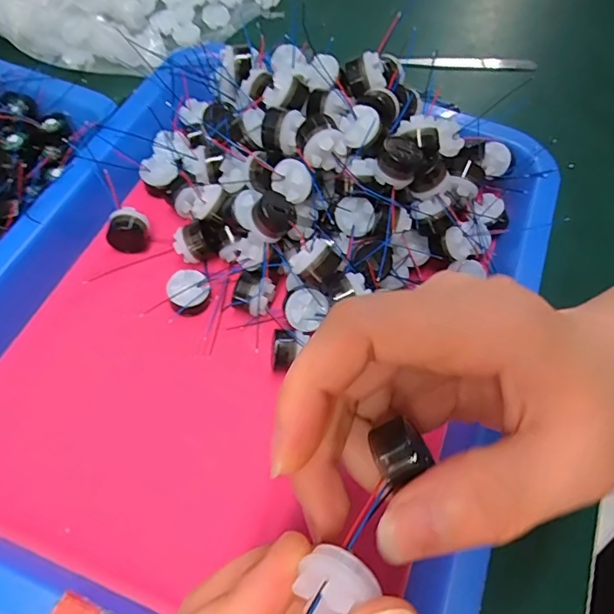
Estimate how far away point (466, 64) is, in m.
0.40
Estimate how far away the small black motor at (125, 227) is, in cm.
28.2
